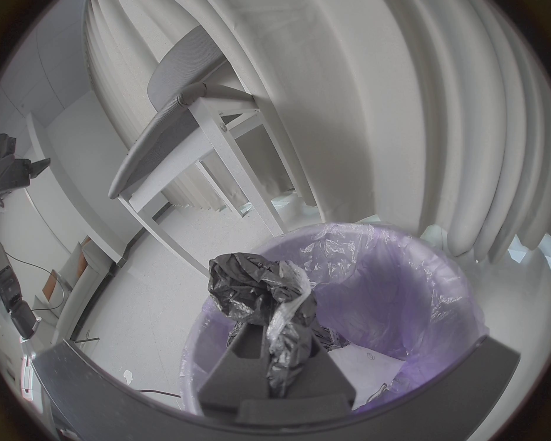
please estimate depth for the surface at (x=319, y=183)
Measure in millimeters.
Approximately 329 millimeters.
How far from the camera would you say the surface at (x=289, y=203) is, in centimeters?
Approximately 67.2 centimeters.
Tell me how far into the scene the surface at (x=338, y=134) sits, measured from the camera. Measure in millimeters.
Approximately 262 millimeters.
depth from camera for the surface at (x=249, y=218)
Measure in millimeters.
Approximately 737 millimeters.
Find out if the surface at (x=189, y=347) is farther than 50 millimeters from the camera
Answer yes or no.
Yes.
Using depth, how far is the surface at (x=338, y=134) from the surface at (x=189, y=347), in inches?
Approximately 15.3 inches.
